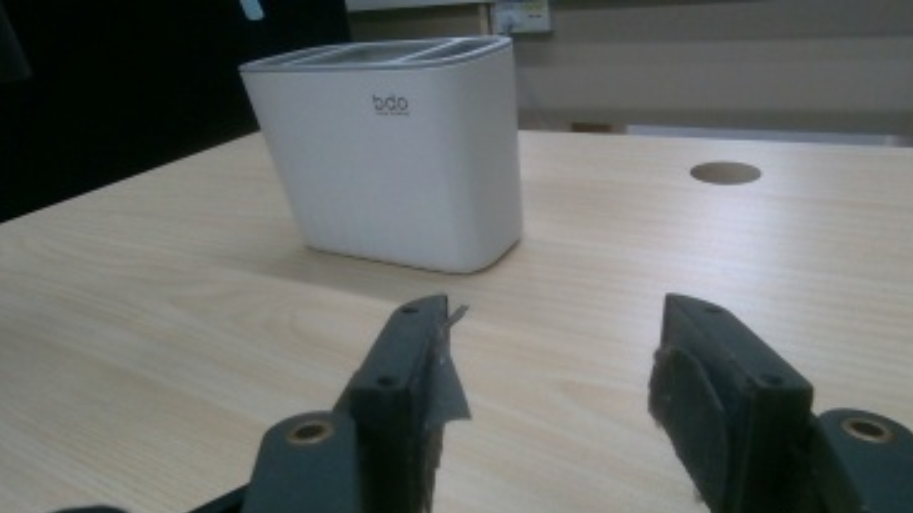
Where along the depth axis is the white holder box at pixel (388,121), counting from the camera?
26.1 centimeters
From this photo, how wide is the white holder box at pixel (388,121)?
14.1 centimeters
